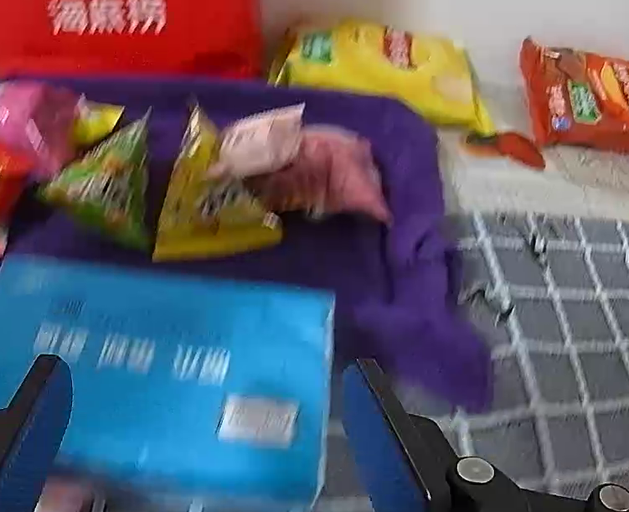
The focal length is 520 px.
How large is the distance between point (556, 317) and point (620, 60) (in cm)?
33.7

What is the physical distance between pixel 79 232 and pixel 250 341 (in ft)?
0.528

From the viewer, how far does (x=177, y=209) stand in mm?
284

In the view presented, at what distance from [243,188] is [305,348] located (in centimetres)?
12.3

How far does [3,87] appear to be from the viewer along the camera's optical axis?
292mm

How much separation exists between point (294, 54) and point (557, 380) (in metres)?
0.304

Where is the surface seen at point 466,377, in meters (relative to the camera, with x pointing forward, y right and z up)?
(0.250, 0.079, -0.061)

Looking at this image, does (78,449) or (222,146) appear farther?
(222,146)

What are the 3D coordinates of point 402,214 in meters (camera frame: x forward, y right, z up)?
(0.298, 0.052, 0.023)

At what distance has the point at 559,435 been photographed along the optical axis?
239 mm

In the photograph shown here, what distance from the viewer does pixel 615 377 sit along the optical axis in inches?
10.50

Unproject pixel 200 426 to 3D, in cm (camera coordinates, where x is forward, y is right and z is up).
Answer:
(17.1, -3.8, -6.0)

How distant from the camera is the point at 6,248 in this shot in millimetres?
276

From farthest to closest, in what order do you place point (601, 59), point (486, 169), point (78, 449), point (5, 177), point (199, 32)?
point (601, 59) > point (486, 169) > point (199, 32) > point (5, 177) > point (78, 449)

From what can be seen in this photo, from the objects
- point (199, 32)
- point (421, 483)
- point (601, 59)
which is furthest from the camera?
point (601, 59)

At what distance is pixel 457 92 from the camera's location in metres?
0.409

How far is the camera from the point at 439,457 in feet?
0.276

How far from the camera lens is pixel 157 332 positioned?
19.1cm

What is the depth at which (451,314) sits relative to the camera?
24.8 cm

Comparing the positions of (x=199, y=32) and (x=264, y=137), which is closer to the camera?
(x=264, y=137)

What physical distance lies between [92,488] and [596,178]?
44.2 cm

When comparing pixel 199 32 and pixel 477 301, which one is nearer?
pixel 477 301

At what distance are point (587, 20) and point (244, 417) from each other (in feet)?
1.693
